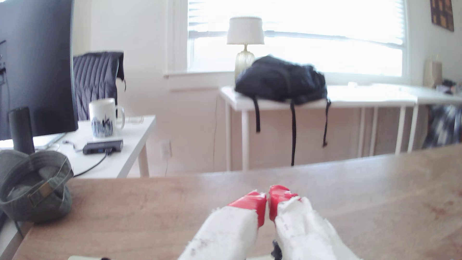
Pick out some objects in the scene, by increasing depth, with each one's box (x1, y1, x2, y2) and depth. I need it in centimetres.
- gray baseball cap: [0, 150, 73, 223]; 33.9 cm
- black computer monitor: [0, 0, 78, 140]; 50.2 cm
- white mug: [89, 98, 125, 138]; 86.7 cm
- white desk: [0, 116, 156, 256]; 91.3 cm
- black puffer jacket: [73, 52, 124, 120]; 109.5 cm
- black backpack: [235, 56, 331, 166]; 127.1 cm
- table lamp: [227, 17, 264, 79]; 134.1 cm
- white desk: [220, 84, 462, 171]; 156.6 cm
- plaid cloth: [423, 105, 462, 149]; 186.0 cm
- brown paper bag: [423, 56, 443, 88]; 194.6 cm

